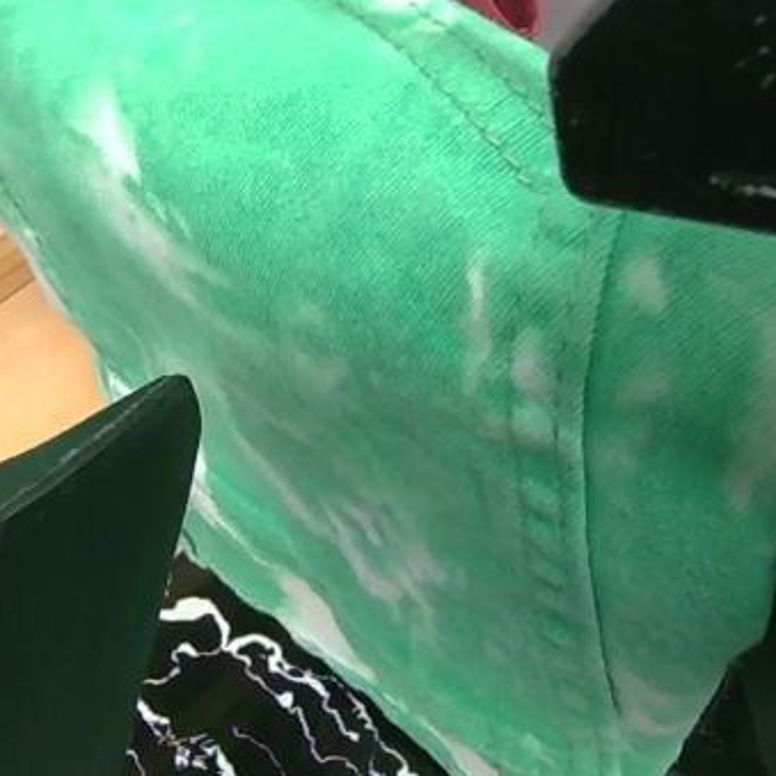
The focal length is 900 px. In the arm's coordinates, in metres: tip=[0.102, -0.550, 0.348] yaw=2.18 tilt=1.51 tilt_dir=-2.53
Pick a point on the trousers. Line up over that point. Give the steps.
Trousers: at (413, 310)
Where the gripper would land: (447, 407)
Gap right in the image ≈ -0.003 m
Gap up in the image ≈ -0.013 m, ignoring height (the point only appears above the landing spot because of the viewpoint)
Image right, in the arm's axes = (cos(yaw), sin(yaw)) = (cos(2.18), sin(2.18)) = (-0.572, 0.820)
Image up, in the arm's axes = (-sin(yaw), cos(yaw)) = (-0.820, -0.572)
Move = gap right × image right + gap up × image up = -0.003 × (-0.572, 0.820) + (-0.013) × (-0.820, -0.572) = (0.012, 0.005) m
New position = tip + move = (0.102, -0.550) + (0.012, 0.005) = (0.114, -0.545) m
Distance to move = √(0.012² + 0.005²) = 0.013 m
Lined up before moving (within 0.02 m)? 0.013 < 0.02, so yes
